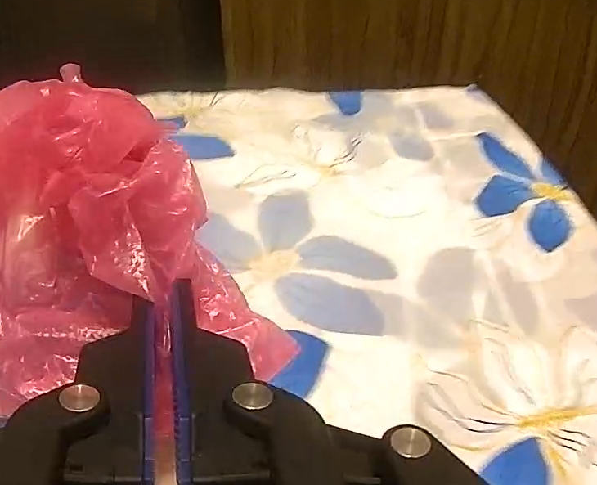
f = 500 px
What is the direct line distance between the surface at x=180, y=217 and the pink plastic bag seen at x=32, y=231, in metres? Approximately 0.035 metres.
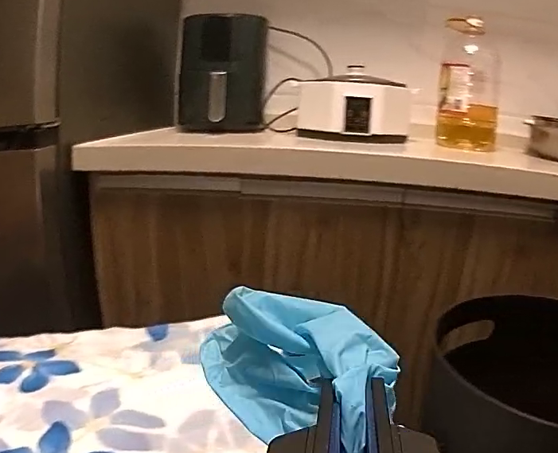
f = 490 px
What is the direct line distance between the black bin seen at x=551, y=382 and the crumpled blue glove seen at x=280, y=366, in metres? Approximately 0.400 metres.
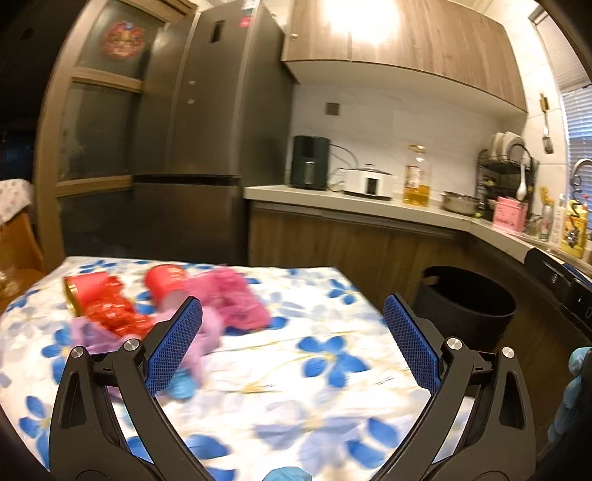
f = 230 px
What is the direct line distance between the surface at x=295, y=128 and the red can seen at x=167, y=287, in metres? Approximately 1.360 metres.
